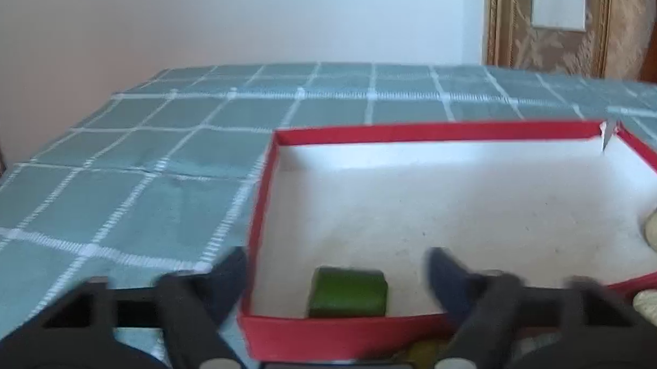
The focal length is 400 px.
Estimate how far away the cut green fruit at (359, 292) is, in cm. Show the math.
Actual size: about 3.2 cm
Endpoints: (311, 291), (387, 293)
Apparent size = sqrt((387 - 311)^2 + (293 - 291)^2) = 76 px
Depth = focal length * actual size / apparent size = 400 * 3.2 / 76 = 16.8 cm
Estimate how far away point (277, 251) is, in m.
0.232
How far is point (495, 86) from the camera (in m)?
0.532
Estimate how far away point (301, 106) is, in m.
0.466
